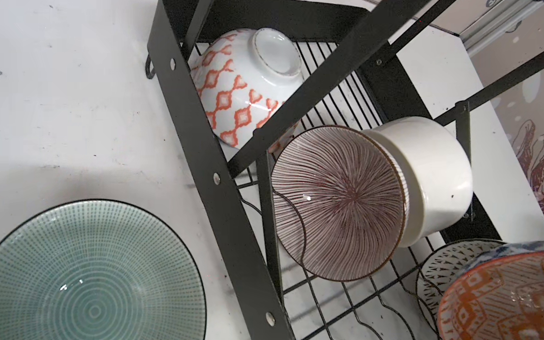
Report the depth value at the spot at (283, 10).

about 34.8 cm

Depth check: is the spot at (454, 184) in front of the spot at (16, 97) from the camera's point of view?

no

checking depth order, the spot at (423, 265) or the spot at (255, 317) nearer the camera?

the spot at (255, 317)

Work out how far the spot at (537, 212) is from the camera's viewpoint.

about 60.4 cm

How much distance separates the camera from the spot at (25, 196)?

about 18.9 cm

